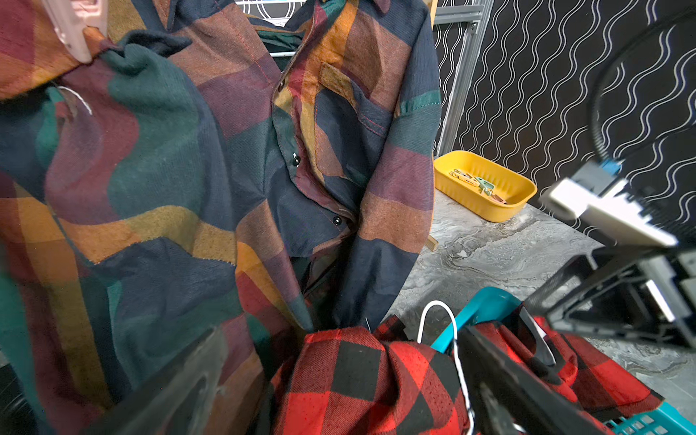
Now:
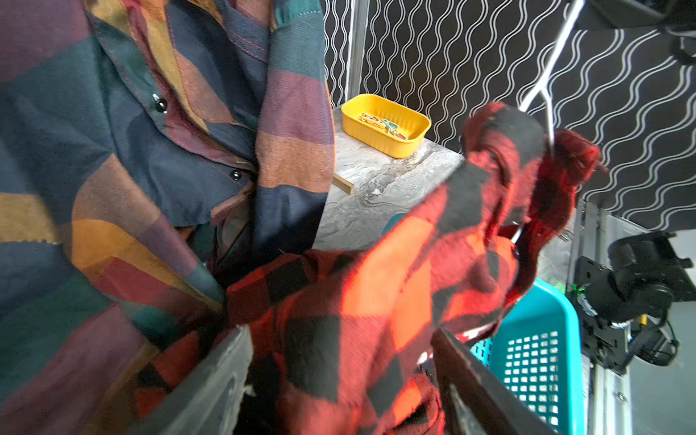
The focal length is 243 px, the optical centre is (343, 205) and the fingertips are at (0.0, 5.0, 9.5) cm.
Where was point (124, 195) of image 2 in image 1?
[266, 229]
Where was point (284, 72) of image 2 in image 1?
[399, 148]
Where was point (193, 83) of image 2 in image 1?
[322, 146]
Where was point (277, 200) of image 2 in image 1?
[370, 251]
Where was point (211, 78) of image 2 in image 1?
[334, 143]
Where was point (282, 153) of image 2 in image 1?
[384, 212]
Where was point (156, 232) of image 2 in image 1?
[278, 261]
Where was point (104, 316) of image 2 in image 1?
[236, 320]
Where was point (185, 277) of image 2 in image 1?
[288, 302]
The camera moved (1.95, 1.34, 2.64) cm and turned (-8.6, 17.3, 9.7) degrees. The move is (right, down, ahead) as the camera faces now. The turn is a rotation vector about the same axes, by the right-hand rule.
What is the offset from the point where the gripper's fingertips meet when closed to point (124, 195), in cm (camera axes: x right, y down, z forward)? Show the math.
Same point in image 1: (266, 229)
Lens distortion: small
Corrected for the turn = (266, 229) rotated by (8.6, -17.3, -9.7) degrees = (178, 215)
Shift in x = 178 − 124 = 54 px
Pixels from centre = 178 − 343 = -165 px
Depth = (focal length × move right − pixels from centre × move ahead) / shift = (243 × 1.95 − (-165) × 2.64) / 54 = (473.85 − (-435.6)) / 54 = 909.45 / 54 = 16.8 cm
Right of the camera = (x − centre x) × depth / focal length = (124 − 343) × 16.8 / 243 = -15.1 cm
Down from the camera = (y − centre y) × depth / focal length = (195 − 205) × 16.8 / 243 = -0.7 cm
Offset = (right, down, depth) − fingertips = (-15.1, -0.7, 16.8) − (0.0, 5.0, 9.5) = (-15.1, -5.7, 7.3) cm
Between the fingers? no
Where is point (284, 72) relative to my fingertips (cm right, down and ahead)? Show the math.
Same point in image 1: (399, 148)
Lens distortion: small, but non-square pixels can throw off triangulation
Estimated depth ≈ 19.1 cm
Right of the camera ≈ -4.6 cm
Down from the camera ≈ -9.8 cm
Offset = (right, down, depth) − fingertips = (-4.6, -9.8, 19.1) − (0.0, 5.0, 9.5) = (-4.6, -14.8, 9.6) cm
Between the fingers? no
